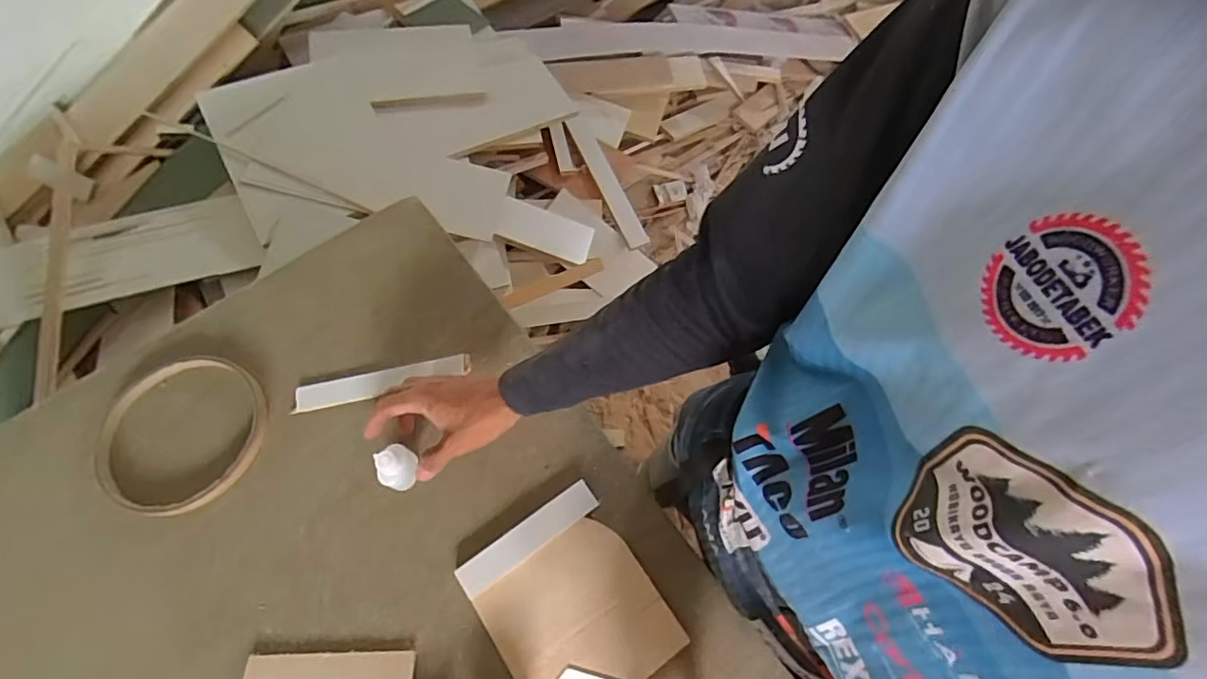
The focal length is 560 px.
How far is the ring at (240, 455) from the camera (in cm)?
59.8
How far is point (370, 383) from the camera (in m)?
0.62
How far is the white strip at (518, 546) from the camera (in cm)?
56.3
